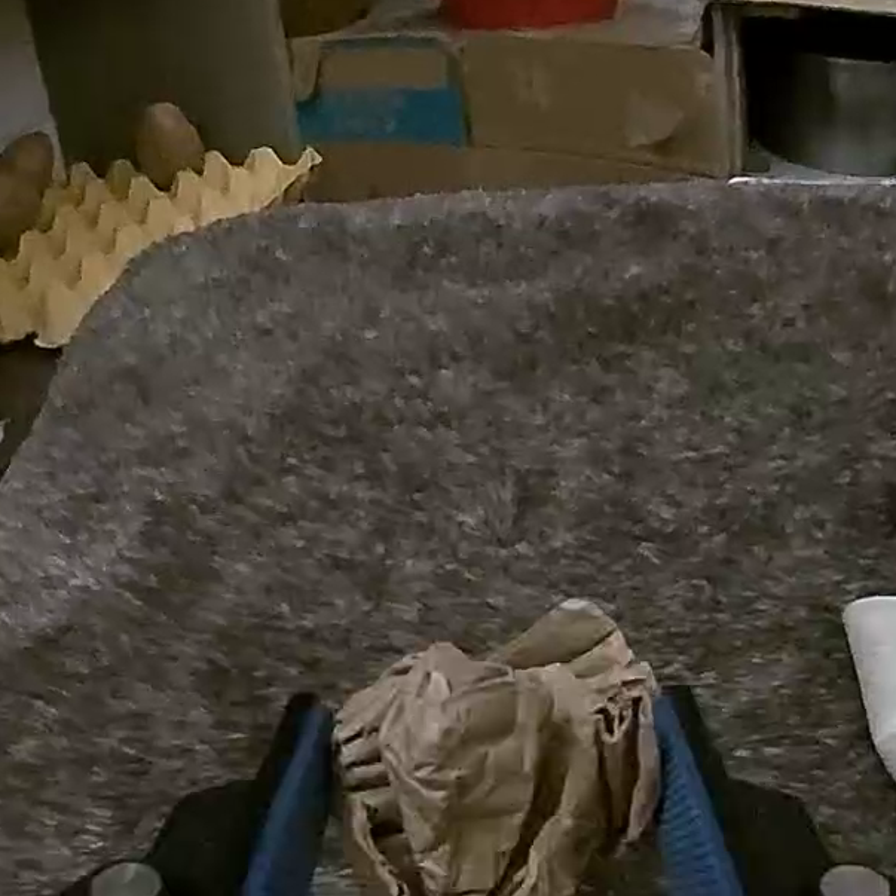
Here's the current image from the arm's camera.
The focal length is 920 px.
camera range to the grey fuzzy table at pixel (458, 378) = 31 cm
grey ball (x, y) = not found
the crumpled brown paper ball at pixel (489, 789) grasp width = 5 cm
